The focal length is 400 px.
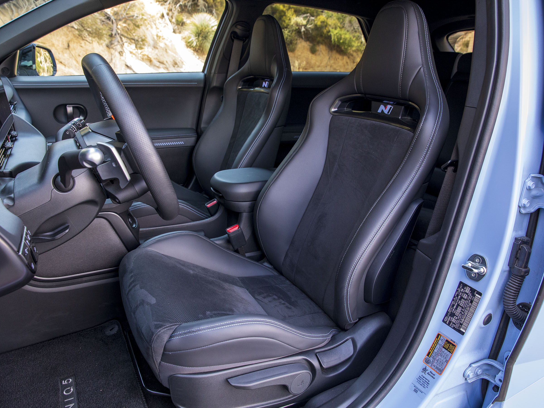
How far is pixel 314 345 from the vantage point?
1.12 metres

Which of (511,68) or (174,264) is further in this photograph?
(174,264)

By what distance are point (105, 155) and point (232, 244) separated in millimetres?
772

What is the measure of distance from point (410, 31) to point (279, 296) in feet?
2.95

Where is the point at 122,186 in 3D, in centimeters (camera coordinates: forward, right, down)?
(102, -39, -5)

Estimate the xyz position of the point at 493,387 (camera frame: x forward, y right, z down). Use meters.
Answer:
(0.94, 0.52, 0.43)

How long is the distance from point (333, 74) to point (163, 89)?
1.20 m

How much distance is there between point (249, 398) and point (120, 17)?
4301mm

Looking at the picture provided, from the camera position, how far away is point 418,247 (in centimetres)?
105

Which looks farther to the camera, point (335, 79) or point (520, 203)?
point (335, 79)

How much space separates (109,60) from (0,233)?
13.2ft

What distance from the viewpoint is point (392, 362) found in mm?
1021

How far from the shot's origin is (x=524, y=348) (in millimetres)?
876

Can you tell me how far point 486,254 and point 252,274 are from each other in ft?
2.67

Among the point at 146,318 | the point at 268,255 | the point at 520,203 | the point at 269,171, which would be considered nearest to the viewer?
the point at 520,203

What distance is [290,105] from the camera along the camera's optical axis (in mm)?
2736

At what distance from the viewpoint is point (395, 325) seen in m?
1.10

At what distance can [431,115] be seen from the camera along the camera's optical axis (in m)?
1.04

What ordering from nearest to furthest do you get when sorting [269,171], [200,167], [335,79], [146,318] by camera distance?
1. [146,318]
2. [269,171]
3. [200,167]
4. [335,79]

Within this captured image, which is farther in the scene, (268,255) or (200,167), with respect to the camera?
(200,167)

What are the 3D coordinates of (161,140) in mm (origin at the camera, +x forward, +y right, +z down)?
(2464, -687, -394)

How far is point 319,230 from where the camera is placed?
1.35 metres

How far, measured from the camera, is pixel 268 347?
1020 mm
